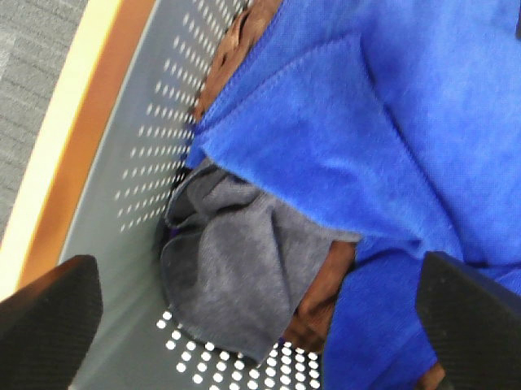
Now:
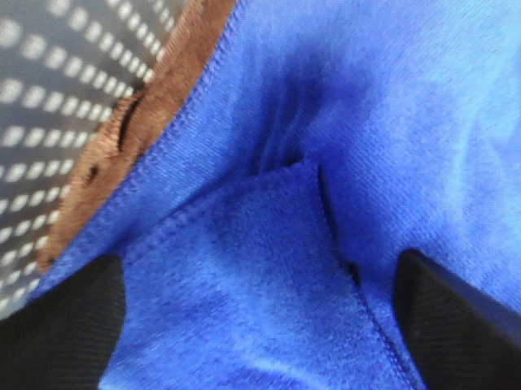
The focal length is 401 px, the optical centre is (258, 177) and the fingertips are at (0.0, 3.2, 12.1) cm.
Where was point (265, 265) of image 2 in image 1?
[329, 94]
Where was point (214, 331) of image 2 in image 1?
[300, 142]
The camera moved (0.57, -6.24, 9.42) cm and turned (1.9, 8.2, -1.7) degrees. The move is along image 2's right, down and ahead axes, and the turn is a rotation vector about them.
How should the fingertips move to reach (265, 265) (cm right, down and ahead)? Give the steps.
In image 1: (329, 94)
Lens distortion: small
Without the rotation = (329, 94) rotated by (-1.9, -8.2, 1.7) degrees = (273, 110)
Disparity in y = 110 − 265 = -155 px
Pixels from centre = 110 − 177 = -67 px
Depth = (focal length × move down − pixels from centre × move ahead) / disparity = (401 × (-6.24) − (-67) × 9.42) / (-155) = (-2502.24 − (-631.14)) / (-155) = -1871.1 / (-155) = 12.1 cm
Right of the camera = (x − centre x) × depth / focal length = (265 − 258) × 12.1 / 401 = 0.2 cm
Down from the camera = (y − centre y) × depth / focal length = (265 − 177) × 12.1 / 401 = 2.7 cm
Offset = (right, down, depth) − fingertips = (0.2, 2.7, 12.1) − (0.0, 3.2, 12.1) = (0.2, -0.5, 0.0) cm
Between the fingers? yes
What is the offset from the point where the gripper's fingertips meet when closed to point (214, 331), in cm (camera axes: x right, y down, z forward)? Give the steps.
In image 1: (300, 142)
Lens distortion: small
Without the rotation = (300, 142) rotated by (-1.9, -8.2, 1.7) degrees = (243, 156)
Disparity in y = 156 − 331 = -175 px
Pixels from centre = 156 − 177 = -21 px
Depth = (focal length × move down − pixels from centre × move ahead) / disparity = (401 × (-6.24) − (-21) × 9.42) / (-175) = (-2502.24 − (-197.82)) / (-175) = -2304.42 / (-175) = 13.2 cm
Right of the camera = (x − centre x) × depth / focal length = (214 − 258) × 13.2 / 401 = -1.4 cm
Down from the camera = (y − centre y) × depth / focal length = (331 − 177) × 13.2 / 401 = 5.1 cm
Offset = (right, down, depth) − fingertips = (-1.4, 5.1, 13.2) − (0.0, 3.2, 12.1) = (-1.4, 1.9, 1.1) cm
Between the fingers? no
